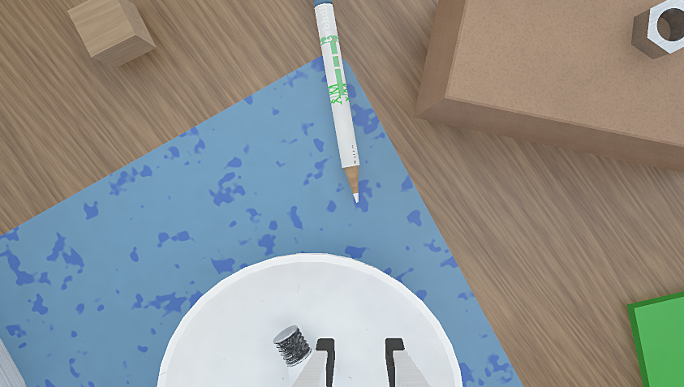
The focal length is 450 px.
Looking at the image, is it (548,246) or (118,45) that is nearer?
(118,45)

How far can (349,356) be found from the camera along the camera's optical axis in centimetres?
22.9

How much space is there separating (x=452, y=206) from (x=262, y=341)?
118mm

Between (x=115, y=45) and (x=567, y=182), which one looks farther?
(x=567, y=182)

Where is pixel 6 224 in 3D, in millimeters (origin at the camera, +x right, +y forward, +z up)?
(-171, 229, -16)

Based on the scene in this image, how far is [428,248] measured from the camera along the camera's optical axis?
0.229m

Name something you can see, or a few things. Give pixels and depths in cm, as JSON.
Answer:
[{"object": "nut", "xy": [649, 33], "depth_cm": 14.6}, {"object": "pen", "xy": [337, 91], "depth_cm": 21.5}, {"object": "bulb", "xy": [298, 354], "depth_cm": 21.1}, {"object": "box", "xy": [557, 77], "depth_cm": 15.5}, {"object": "bowl", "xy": [320, 309], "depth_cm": 22.7}, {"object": "cube", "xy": [112, 30], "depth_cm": 20.0}]

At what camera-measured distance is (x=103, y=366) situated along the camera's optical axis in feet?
0.766

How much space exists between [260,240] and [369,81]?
0.321ft

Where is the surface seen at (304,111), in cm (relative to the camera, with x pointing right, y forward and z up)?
(-1.9, 22.5, 4.1)

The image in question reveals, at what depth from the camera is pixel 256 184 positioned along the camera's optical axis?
227 mm

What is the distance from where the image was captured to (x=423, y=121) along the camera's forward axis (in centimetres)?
22.5

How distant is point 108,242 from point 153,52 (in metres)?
0.099

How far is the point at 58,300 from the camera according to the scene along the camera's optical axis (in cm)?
23.1

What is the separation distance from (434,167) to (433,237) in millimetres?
36

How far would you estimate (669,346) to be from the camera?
22.7 centimetres

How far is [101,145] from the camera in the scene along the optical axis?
0.743ft

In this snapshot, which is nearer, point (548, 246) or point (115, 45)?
point (115, 45)
